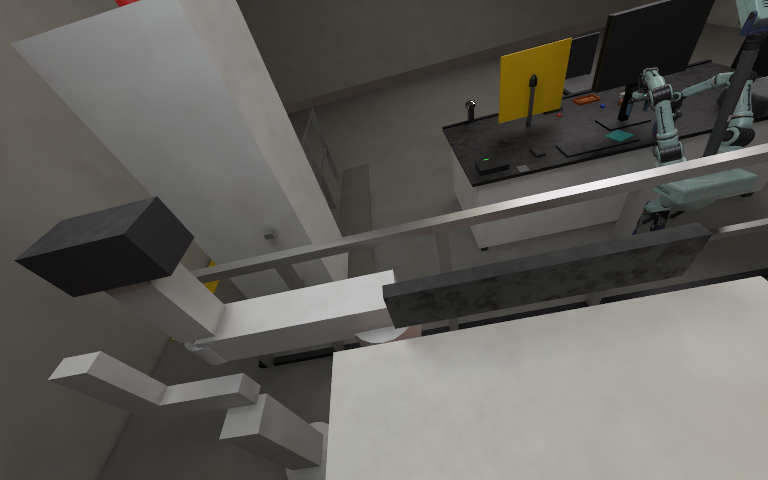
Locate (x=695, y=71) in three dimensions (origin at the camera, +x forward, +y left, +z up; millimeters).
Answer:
(2640, -2795, 1512)

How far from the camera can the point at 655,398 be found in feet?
2.06

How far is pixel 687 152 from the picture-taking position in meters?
2.19

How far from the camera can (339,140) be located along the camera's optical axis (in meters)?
5.40

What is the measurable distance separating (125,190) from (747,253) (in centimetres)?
519.4

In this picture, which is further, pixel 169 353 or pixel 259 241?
pixel 169 353

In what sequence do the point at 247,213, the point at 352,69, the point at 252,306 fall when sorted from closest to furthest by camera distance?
the point at 252,306
the point at 247,213
the point at 352,69

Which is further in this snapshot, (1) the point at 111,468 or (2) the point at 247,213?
(1) the point at 111,468

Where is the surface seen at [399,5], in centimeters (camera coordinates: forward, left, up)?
(668.0, -35.2, 532.4)

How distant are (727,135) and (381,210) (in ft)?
9.06

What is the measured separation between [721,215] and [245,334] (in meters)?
3.66

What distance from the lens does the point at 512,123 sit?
2.72m

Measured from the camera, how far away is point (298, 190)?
2.07 metres

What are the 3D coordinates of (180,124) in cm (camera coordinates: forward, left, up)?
(150.8, 104.3, 59.2)

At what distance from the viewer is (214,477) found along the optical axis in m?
1.93

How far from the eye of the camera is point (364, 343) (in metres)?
1.20

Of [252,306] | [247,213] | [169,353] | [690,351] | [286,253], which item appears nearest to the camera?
[690,351]

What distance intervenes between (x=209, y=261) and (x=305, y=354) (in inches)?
82.69

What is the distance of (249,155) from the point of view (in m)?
1.65

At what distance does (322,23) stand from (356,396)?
26.979 ft

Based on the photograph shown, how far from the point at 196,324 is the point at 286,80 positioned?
26.231 feet

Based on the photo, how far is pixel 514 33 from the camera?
7192 millimetres

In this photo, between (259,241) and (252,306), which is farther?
(259,241)
